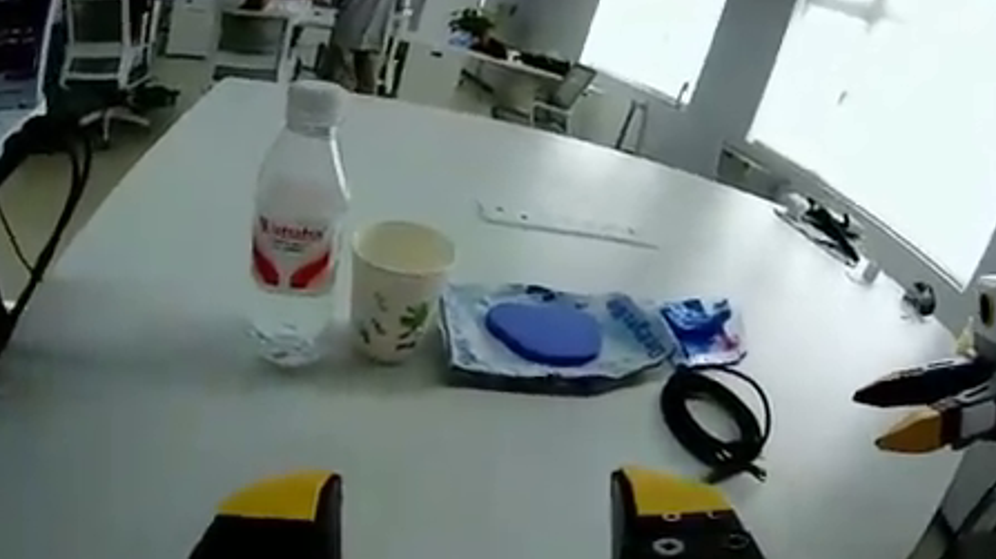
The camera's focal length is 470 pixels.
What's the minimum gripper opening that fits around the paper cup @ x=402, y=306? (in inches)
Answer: 2.1 inches
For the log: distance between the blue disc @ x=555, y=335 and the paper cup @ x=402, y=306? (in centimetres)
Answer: 15.1 centimetres
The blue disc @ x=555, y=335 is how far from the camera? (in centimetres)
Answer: 38.5 centimetres
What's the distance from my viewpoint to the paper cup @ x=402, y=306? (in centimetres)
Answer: 28.7 centimetres
